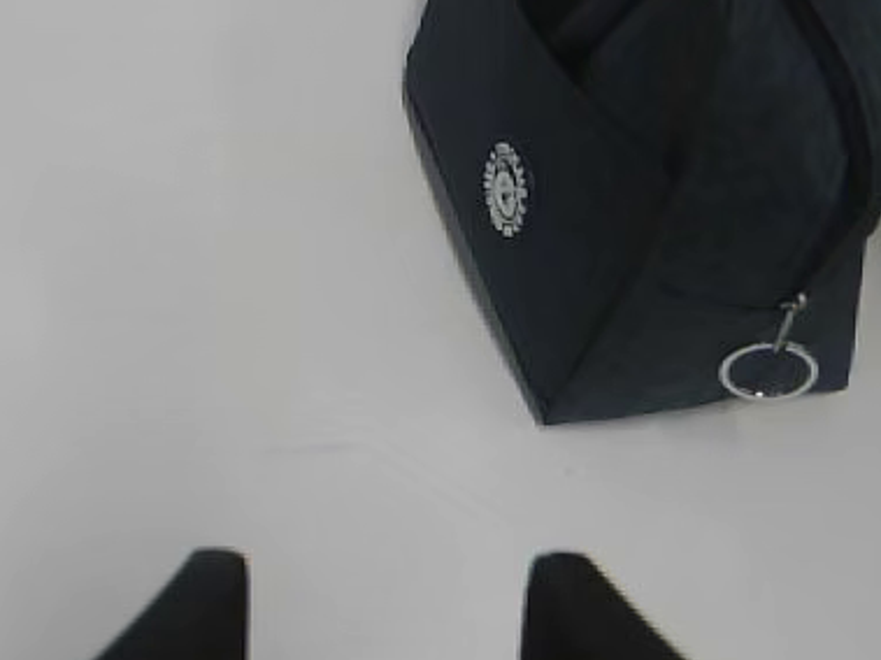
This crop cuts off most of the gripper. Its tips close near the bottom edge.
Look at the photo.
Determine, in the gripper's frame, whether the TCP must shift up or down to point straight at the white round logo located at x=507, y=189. down
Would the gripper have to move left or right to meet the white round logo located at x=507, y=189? right
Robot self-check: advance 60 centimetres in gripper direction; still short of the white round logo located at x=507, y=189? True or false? false
